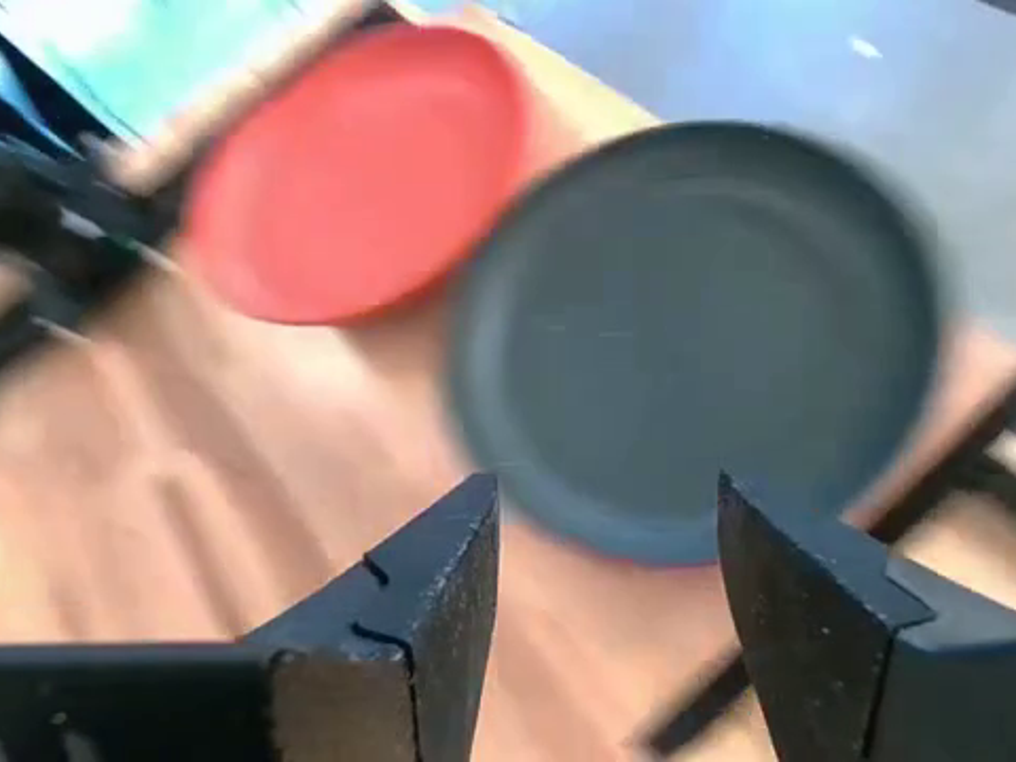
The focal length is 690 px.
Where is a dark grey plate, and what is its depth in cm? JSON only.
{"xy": [697, 316], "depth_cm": 28.6}
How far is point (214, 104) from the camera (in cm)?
70.7
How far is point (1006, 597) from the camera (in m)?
0.353
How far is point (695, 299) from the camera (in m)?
0.290
